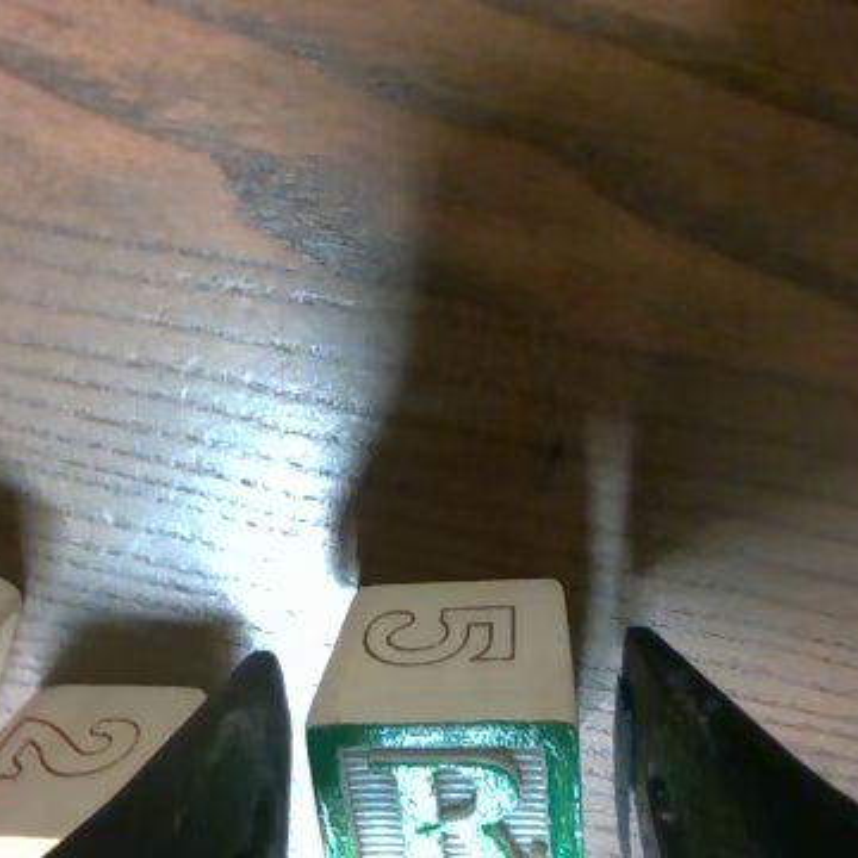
### Distance from the jaw tips to the cube near 86,735 along the approach axis? Tell me briefly.
The cube near 86,735 is 10 millimetres ahead.

### How do I reposition the tool tip sideways and up or down so it's aimed at the cube near 86,735? Tell me briefly.
I'd say 49 millimetres to the left and 15 millimetres down.

### Can you tell me the distance from the gripper's fingers to the wooden block near 442,725? Tell me briefly.
About 12 millimetres from the wooden block near 442,725.

